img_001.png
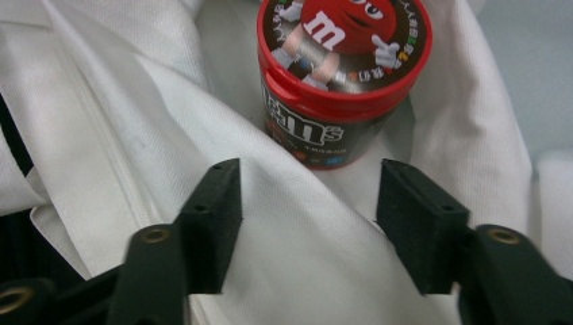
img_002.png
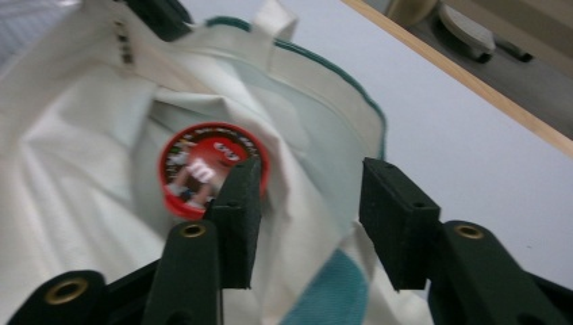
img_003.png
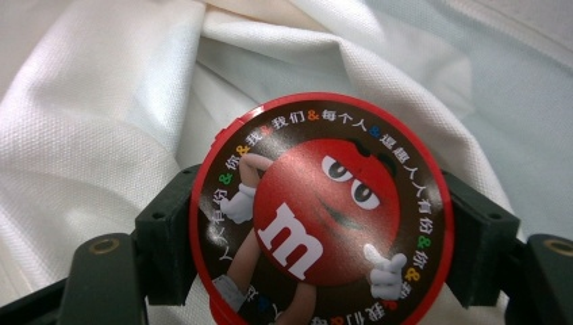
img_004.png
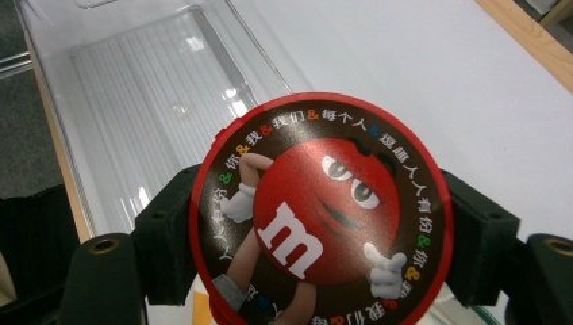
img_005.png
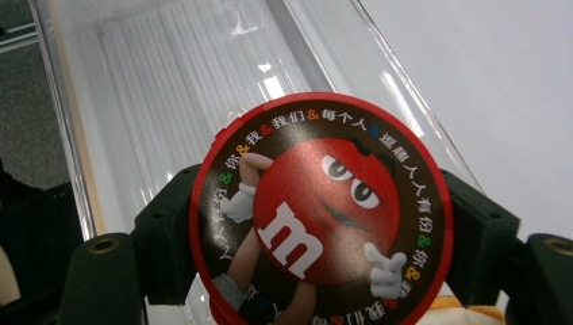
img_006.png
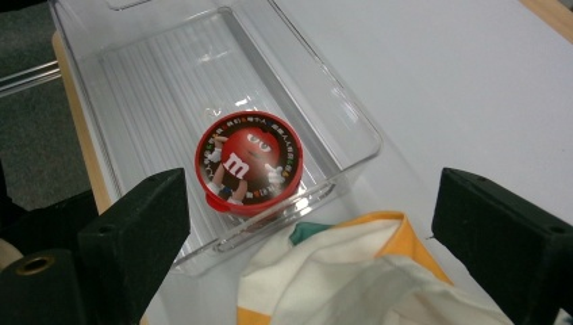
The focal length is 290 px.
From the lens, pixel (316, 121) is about 27.6 cm away.
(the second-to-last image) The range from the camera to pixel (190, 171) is 9.1 cm.
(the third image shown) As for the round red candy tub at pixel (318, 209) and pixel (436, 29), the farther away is pixel (436, 29).
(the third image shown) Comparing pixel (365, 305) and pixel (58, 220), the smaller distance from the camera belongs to pixel (365, 305).
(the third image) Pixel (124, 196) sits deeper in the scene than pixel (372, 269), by 3.4 cm.
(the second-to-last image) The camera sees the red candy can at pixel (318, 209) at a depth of 7.4 cm.
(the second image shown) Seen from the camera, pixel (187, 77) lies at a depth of 23.4 cm.
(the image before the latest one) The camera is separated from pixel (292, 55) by 23.0 cm.
